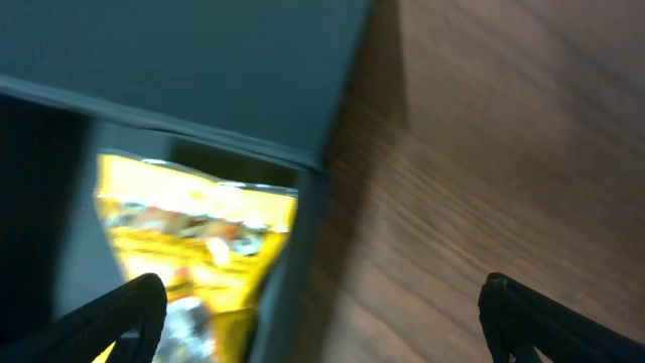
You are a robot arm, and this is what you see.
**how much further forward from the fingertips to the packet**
~0.081 m

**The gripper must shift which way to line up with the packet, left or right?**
left

